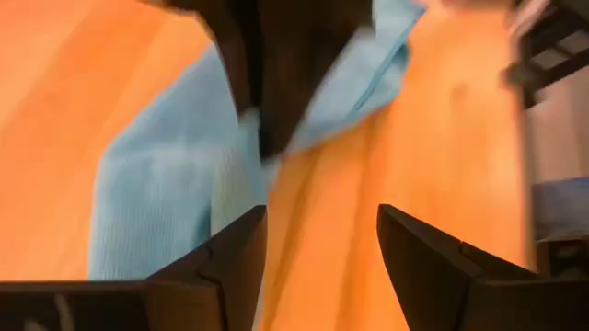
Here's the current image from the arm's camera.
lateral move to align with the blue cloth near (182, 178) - left by 8.5 centimeters
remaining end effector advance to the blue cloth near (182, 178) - 8.4 centimeters
